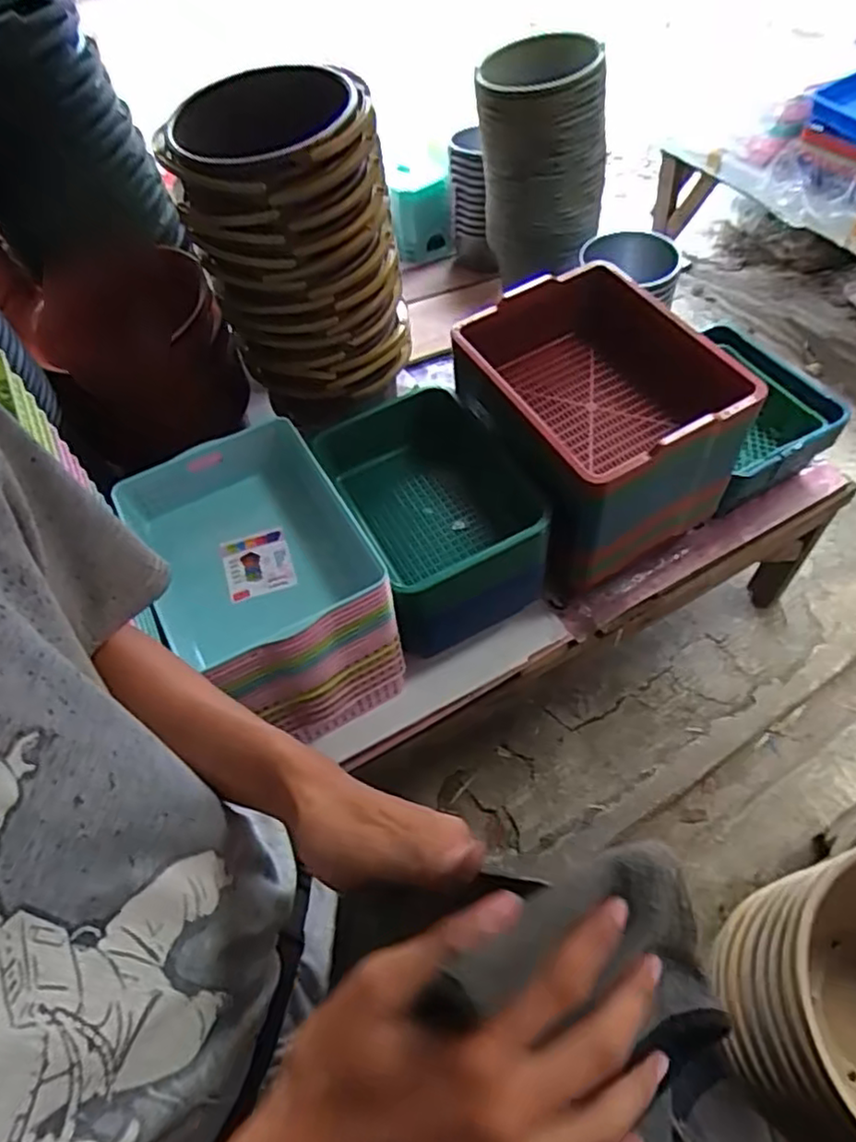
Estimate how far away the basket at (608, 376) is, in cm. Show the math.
Opposite edges: (454, 331), (765, 395)
Actual size ≈ 48.1 cm
Apparent size = √((765 - 454)² + (395 - 331)²) = 318 px
Focal length ≈ 670 px
Depth = focal length × actual size / apparent size = 670 × 48.1 / 318 = 101.3 cm
